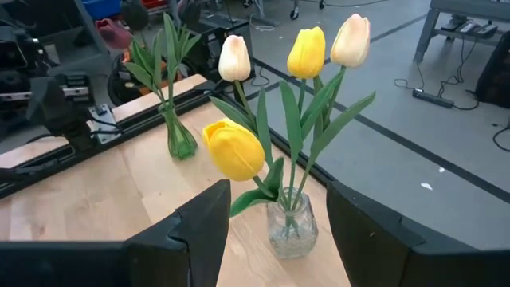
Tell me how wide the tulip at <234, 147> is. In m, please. 0.029 m
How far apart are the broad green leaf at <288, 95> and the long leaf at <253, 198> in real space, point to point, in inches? 4.3 in
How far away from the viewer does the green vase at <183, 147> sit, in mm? 595 mm
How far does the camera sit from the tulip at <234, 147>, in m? 0.155 m
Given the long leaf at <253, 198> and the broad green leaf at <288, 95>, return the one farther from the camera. the broad green leaf
